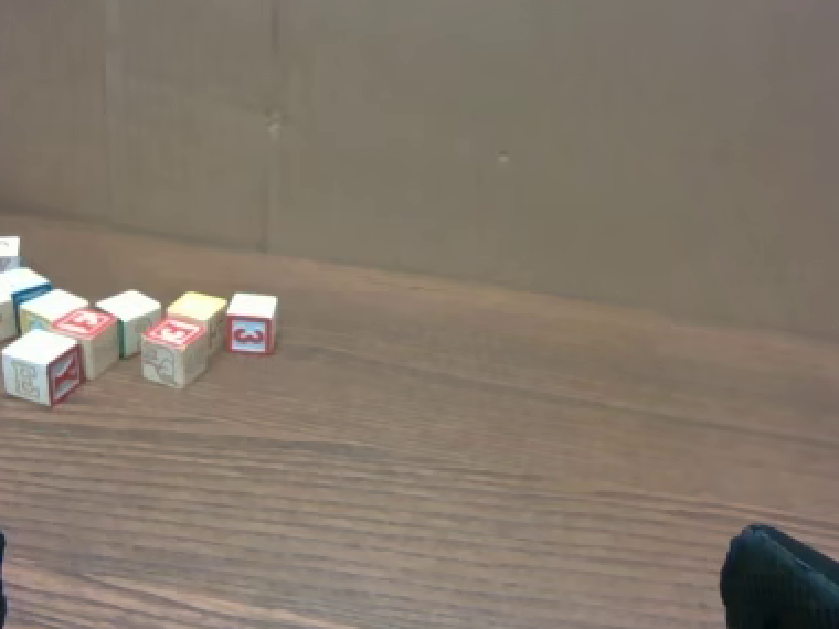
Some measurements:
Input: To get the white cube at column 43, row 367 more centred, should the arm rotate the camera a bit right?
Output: No
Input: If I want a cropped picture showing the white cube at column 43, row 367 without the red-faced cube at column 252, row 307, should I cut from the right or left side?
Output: Right
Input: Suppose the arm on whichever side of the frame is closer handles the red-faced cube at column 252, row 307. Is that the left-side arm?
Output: Yes
